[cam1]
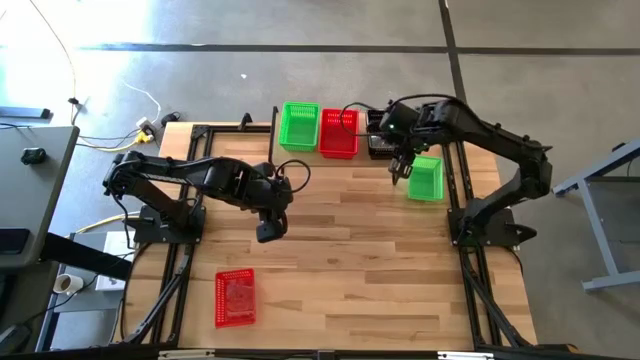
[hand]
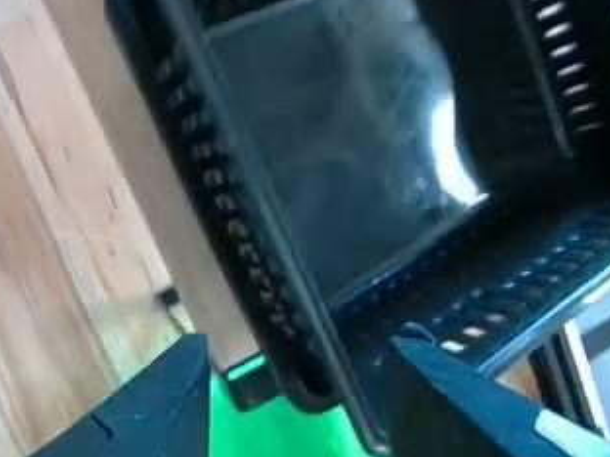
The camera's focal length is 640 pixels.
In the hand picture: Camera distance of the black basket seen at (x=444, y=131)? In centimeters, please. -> 23.3 centimetres
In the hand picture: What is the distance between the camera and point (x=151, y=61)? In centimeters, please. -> 14.1 centimetres
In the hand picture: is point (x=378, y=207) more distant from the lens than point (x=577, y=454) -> yes
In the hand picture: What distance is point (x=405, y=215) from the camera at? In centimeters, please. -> 22.7 centimetres
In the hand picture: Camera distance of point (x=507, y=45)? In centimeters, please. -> 23.4 centimetres
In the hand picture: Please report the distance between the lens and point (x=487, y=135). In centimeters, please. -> 23.8 centimetres
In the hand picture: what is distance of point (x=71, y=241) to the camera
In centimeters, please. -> 33.1 centimetres
